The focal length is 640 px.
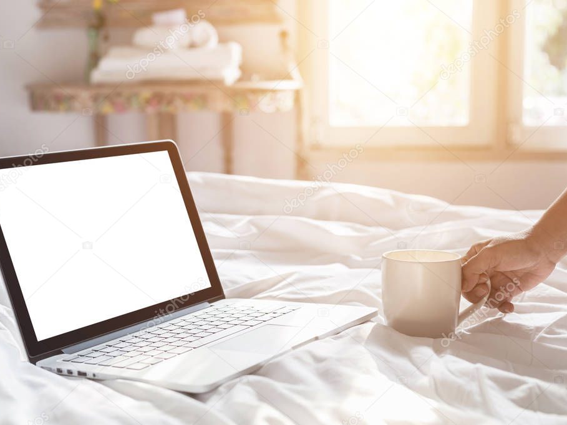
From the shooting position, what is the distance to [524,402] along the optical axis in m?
0.50

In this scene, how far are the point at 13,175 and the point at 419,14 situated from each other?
195 cm

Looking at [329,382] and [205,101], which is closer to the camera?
[329,382]

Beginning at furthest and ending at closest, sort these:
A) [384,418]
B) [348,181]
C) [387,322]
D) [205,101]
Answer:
1. [348,181]
2. [205,101]
3. [387,322]
4. [384,418]

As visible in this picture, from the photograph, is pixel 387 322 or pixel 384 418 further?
pixel 387 322

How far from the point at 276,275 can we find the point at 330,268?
0.34 feet

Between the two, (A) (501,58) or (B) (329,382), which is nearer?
(B) (329,382)

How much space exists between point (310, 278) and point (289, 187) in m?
0.36

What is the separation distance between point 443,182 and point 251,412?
203 cm

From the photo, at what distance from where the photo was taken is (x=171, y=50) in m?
2.06

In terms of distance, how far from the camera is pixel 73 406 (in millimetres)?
476

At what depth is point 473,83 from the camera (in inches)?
91.2

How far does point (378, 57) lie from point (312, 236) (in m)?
1.49

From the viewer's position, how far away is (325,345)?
605 millimetres

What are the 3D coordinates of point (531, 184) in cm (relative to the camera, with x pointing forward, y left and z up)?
(234, -90, 10)

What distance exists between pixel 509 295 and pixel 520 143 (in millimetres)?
1732

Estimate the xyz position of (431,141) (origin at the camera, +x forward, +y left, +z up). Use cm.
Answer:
(238, -55, 26)

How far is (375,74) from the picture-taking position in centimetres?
237

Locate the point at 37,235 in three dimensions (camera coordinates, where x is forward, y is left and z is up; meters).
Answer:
(0.65, 0.25, -0.02)

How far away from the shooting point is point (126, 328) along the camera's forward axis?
0.68m

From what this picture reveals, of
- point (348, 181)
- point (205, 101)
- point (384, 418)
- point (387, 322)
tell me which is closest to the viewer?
point (384, 418)

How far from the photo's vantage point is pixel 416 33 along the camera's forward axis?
7.66 feet

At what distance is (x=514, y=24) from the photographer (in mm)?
2250
